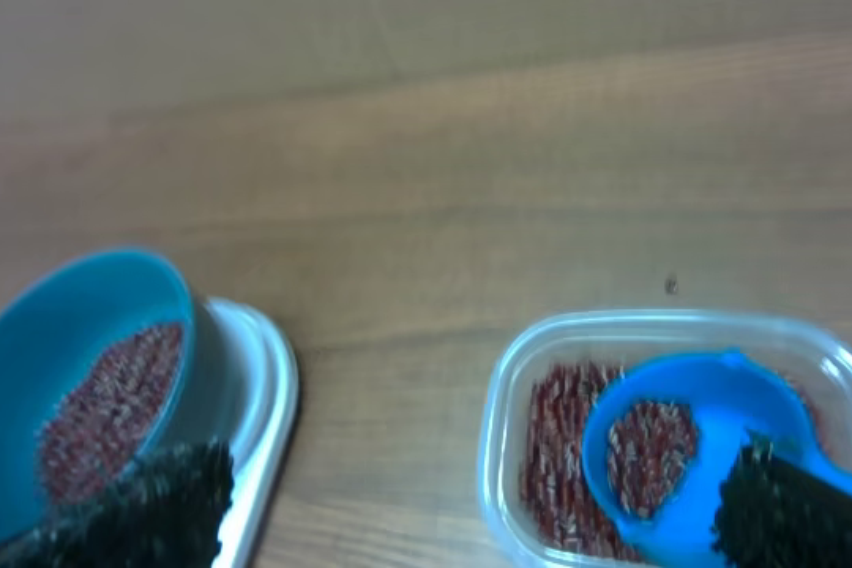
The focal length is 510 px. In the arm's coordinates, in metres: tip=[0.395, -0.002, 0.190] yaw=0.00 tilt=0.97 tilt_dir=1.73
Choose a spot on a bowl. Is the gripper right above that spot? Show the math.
Bowl: pixel (625, 336)
Going straight down, the gripper lands at: (564, 532)
Offset right in the image ≈ 0.037 m
Offset up in the image ≈ 0.082 m
Image right, in the arm's axes = (cos(yaw), sin(yaw)) = (cos(0.00), sin(0.00)) = (1.000, 0.000)
Image up, in the arm's axes = (-sin(yaw), cos(yaw)) = (0.000, 1.000)
Move = offset right × image right + offset up × image up = 0.037 × (1.000, 0.000) + 0.082 × (0.000, 1.000) = (0.037, 0.082) m
New position = tip + move = (0.395, -0.002) + (0.037, 0.082) = (0.432, 0.080) m
Length of the move = √(0.037² + 0.082²) = 0.090 m
Lined up (within 0.02 m)? 0.090 ≥ 0.02, so no
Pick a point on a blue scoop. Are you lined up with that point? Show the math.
Blue scoop: pixel (742, 401)
Going straight down, the gripper lands at: (564, 532)
Offset right in the image ≈ 0.085 m
Offset up in the image ≈ 0.052 m
Image right, in the arm's axes = (cos(yaw), sin(yaw)) = (cos(0.00), sin(0.00)) = (1.000, 0.000)
Image up, in the arm's axes = (-sin(yaw), cos(yaw)) = (0.000, 1.000)
Move = offset right × image right + offset up × image up = 0.085 × (1.000, 0.000) + 0.052 × (0.000, 1.000) = (0.085, 0.052) m
New position = tip + move = (0.395, -0.002) + (0.085, 0.052) = (0.480, 0.050) m
Length of the move = √(0.085² + 0.052²) = 0.100 m
Lined up (within 0.02 m)? 0.100 ≥ 0.02, so no
